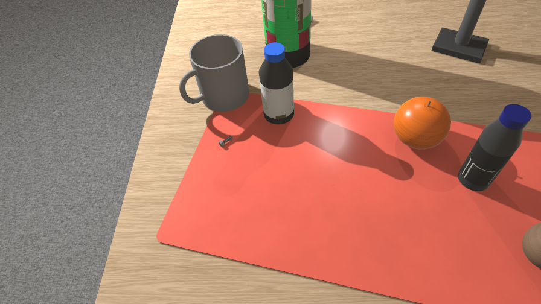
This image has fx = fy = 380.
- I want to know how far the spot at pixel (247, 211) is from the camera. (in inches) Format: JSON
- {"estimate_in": 21.9}
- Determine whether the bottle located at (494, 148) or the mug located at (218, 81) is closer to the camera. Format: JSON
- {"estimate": "bottle"}
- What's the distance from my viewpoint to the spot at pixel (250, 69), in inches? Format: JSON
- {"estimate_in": 29.3}
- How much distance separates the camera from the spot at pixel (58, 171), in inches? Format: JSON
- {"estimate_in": 70.7}
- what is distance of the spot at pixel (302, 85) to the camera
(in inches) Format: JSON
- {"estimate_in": 27.8}
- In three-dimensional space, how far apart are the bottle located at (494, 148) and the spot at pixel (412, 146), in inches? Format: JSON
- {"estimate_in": 4.7}
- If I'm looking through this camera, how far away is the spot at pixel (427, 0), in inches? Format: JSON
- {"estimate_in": 33.1}
